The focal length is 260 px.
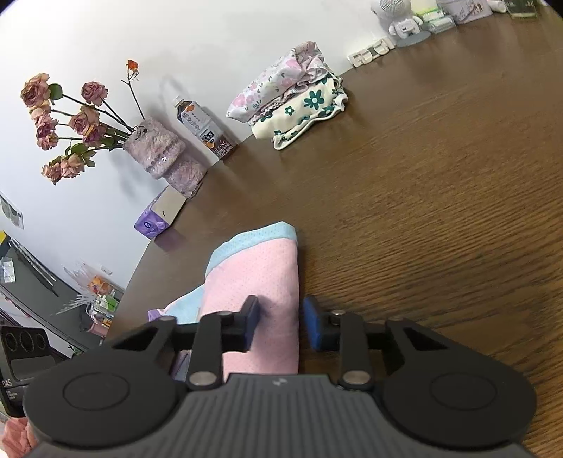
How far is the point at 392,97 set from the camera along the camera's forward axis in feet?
0.911

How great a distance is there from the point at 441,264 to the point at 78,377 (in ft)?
0.539

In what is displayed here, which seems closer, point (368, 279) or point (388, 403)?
point (388, 403)

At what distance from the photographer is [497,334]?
0.083 m

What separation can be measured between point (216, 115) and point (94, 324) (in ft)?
7.213

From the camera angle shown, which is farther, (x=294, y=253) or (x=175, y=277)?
(x=175, y=277)

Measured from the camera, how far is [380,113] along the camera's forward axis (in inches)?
10.80

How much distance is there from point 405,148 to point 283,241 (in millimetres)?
137

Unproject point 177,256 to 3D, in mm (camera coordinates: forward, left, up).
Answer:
(440, 183, -33)

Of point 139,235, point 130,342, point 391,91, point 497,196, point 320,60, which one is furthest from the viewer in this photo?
point 139,235

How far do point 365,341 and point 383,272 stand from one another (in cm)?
8.6

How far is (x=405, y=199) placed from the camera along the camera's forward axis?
0.174 metres

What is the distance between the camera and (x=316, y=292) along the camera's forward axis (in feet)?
0.592

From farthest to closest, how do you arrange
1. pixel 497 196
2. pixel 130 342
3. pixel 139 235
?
pixel 139 235
pixel 497 196
pixel 130 342

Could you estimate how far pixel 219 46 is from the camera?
493mm

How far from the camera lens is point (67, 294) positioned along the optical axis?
6.666ft

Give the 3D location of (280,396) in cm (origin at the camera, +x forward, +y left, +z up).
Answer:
(5.1, 0.0, -3.5)

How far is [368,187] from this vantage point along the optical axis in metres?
0.211

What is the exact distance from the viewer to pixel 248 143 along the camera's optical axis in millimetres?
593

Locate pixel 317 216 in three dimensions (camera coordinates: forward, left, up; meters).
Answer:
(0.234, -0.033, 0.020)

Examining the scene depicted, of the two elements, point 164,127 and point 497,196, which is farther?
point 164,127

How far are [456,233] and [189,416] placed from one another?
155 millimetres

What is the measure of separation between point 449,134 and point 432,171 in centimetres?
4.8
